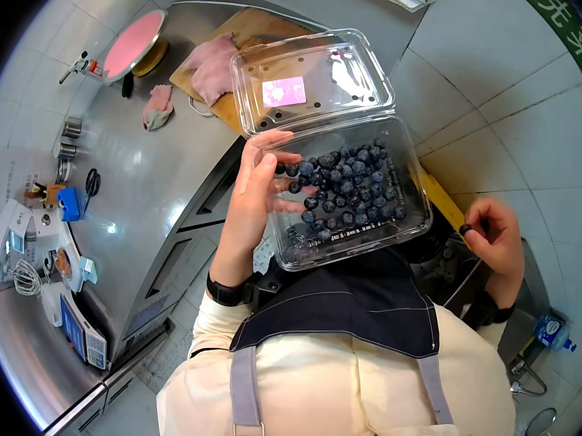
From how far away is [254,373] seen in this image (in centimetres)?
15.6

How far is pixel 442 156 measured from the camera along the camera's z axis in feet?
1.91

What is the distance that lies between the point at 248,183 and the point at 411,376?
234mm

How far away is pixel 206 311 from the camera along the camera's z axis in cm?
28.4

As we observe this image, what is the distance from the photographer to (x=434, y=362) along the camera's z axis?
5.43 inches

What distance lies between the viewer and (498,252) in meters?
0.17

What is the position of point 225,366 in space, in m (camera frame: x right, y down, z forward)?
(-0.066, 0.142, 0.175)

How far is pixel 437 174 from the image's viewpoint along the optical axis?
69.4 cm

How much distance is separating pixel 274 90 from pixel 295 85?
0.085 feet

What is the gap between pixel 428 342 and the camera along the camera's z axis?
0.15 meters

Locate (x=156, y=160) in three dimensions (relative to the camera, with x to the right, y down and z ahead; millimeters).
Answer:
(-384, -160, 535)

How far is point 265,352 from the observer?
16.9cm

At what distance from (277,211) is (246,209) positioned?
0.06 m

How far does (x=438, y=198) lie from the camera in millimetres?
505

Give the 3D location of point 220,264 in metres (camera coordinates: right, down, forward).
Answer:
(-0.083, 0.054, 0.250)

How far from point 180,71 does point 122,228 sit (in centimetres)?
51.1

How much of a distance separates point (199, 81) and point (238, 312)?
518mm
